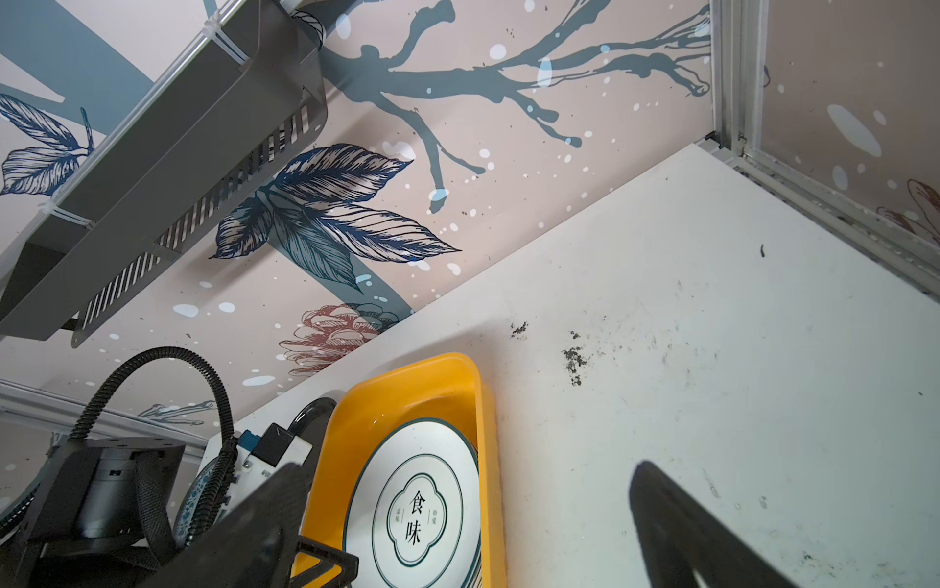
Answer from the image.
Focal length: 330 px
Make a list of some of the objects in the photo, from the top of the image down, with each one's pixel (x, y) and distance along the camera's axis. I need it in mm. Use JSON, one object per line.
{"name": "yellow plastic bin", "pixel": [448, 389], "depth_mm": 462}
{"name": "white round plate", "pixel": [413, 520], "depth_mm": 357}

